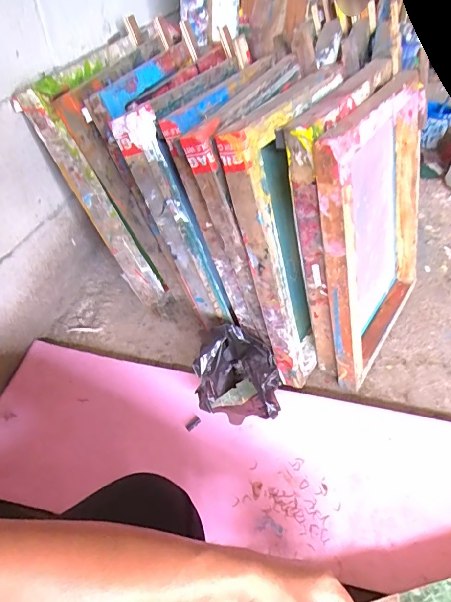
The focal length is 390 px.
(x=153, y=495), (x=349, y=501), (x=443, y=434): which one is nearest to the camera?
(x=153, y=495)

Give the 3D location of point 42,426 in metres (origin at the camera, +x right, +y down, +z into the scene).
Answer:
(-0.304, 0.208, 0.647)

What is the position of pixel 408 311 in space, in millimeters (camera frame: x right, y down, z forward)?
(404, 22, 861)

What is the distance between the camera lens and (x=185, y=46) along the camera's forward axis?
0.73 m

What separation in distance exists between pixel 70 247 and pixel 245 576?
0.64 meters

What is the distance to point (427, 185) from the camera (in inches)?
46.90

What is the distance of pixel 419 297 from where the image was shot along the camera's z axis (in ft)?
2.92

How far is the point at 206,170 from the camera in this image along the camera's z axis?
1.679ft

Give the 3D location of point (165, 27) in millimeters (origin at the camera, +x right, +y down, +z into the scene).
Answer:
(-117, -534, 760)

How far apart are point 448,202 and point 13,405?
1.21m

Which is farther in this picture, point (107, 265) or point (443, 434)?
point (107, 265)

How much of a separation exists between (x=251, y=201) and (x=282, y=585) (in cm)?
43.4

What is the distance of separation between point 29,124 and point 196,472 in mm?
601

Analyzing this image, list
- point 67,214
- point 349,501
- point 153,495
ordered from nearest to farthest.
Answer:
point 153,495 → point 349,501 → point 67,214

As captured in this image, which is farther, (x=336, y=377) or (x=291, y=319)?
(x=336, y=377)

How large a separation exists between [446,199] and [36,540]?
4.119ft

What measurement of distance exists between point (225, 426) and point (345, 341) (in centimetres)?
24.7

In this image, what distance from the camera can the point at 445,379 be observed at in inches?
29.33

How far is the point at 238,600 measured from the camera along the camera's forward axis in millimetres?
381

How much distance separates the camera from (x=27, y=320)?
0.71 meters

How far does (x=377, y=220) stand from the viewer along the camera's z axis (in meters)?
0.73

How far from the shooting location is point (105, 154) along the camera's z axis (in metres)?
0.60

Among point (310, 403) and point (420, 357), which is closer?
point (310, 403)
